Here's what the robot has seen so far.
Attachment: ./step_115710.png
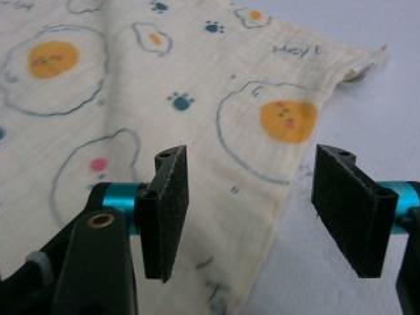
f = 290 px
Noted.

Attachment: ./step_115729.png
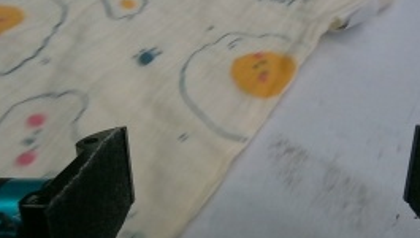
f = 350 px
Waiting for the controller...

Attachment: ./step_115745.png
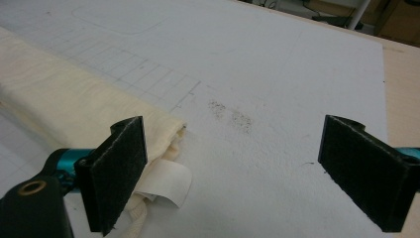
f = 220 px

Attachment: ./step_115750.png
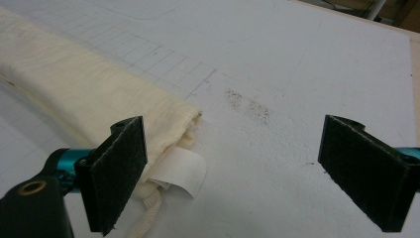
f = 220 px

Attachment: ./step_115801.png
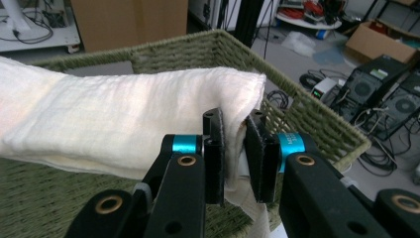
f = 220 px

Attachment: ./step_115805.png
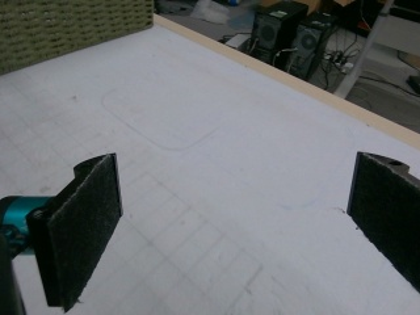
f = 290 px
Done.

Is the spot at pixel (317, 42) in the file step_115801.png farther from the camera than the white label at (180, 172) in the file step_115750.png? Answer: Yes
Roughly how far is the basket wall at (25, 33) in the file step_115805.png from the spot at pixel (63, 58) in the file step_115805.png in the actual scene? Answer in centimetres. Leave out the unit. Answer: 5.8
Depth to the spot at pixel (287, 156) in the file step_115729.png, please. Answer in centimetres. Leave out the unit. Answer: 15.1
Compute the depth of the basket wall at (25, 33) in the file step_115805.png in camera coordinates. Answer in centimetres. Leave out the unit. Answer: 36.5
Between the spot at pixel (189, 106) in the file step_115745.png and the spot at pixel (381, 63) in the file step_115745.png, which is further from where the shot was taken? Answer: spot at pixel (381, 63) in the file step_115745.png
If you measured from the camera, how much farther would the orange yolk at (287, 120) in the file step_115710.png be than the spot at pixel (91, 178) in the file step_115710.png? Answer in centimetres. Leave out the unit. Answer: 2.7
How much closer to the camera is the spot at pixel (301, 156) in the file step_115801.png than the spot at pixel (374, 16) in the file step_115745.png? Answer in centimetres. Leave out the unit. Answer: 184.7
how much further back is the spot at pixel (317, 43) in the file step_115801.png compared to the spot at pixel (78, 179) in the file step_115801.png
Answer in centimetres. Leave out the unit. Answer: 202.2
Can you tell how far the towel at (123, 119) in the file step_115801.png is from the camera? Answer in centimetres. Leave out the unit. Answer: 12.9
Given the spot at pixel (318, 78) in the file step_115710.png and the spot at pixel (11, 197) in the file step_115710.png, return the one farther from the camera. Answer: spot at pixel (318, 78) in the file step_115710.png
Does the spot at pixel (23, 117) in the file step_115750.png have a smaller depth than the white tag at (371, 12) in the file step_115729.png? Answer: Yes
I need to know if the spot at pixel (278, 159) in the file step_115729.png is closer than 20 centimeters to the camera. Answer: Yes
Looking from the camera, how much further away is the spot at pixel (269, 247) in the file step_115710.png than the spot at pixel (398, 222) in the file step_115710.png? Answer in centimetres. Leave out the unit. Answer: 5.5
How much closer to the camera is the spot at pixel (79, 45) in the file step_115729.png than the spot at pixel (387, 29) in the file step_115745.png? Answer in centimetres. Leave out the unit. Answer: 158.0
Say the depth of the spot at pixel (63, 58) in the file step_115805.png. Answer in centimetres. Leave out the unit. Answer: 41.5
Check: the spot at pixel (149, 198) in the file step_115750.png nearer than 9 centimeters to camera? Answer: No
